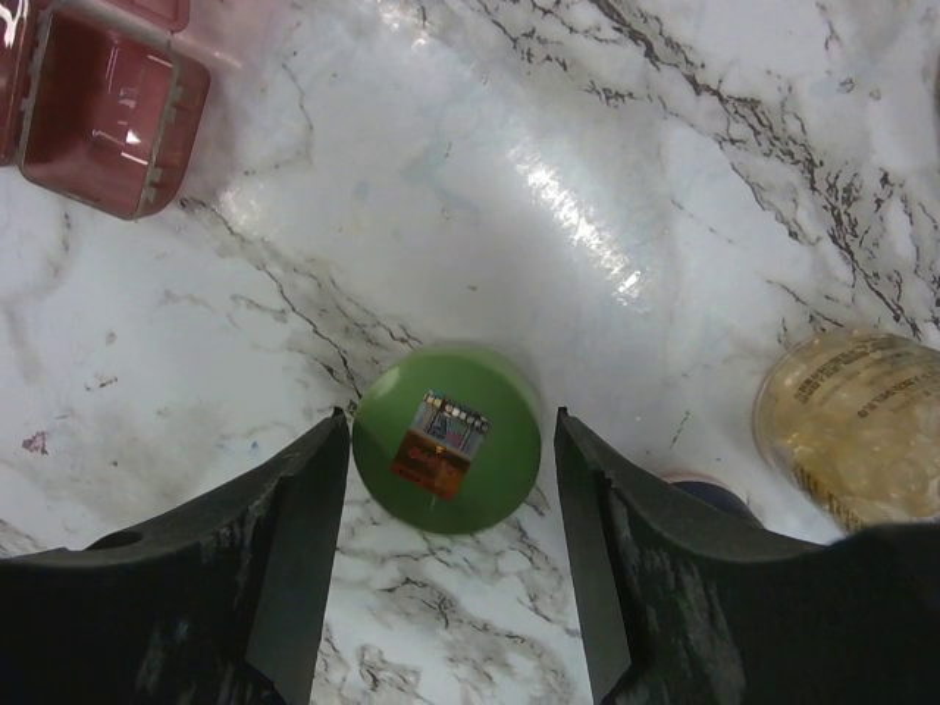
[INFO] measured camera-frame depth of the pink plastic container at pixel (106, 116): 12.1 cm
